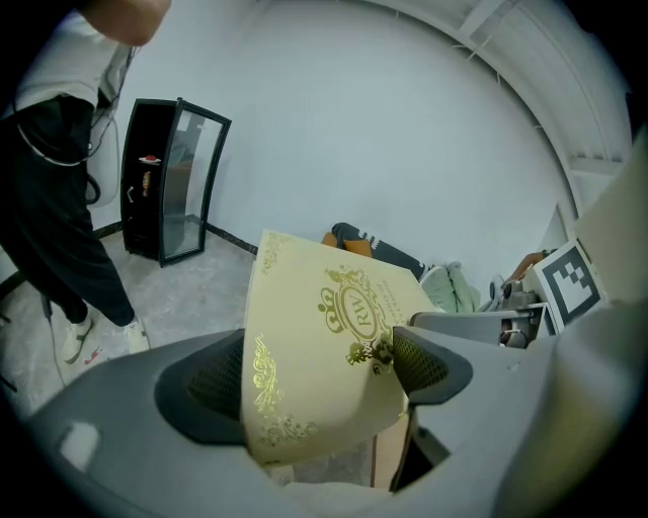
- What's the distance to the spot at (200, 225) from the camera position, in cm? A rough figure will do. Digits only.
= 95
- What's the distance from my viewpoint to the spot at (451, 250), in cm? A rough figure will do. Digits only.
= 111
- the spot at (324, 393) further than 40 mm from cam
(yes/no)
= yes
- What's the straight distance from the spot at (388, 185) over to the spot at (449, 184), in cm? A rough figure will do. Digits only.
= 50
